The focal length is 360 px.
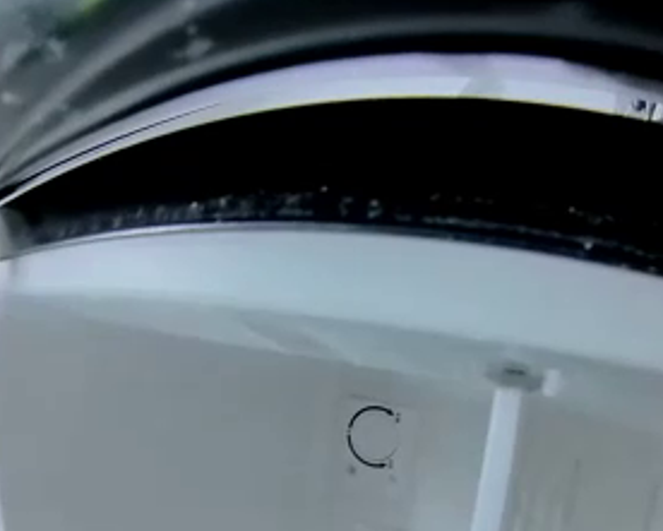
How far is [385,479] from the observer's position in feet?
0.734

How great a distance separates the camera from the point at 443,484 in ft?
0.670

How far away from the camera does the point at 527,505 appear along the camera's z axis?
176mm

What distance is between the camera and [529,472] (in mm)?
183

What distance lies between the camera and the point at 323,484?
0.238 m

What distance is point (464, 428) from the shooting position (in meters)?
0.210

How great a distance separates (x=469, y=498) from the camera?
192 millimetres

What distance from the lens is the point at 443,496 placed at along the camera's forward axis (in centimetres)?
20.2

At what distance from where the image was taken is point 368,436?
0.786 ft
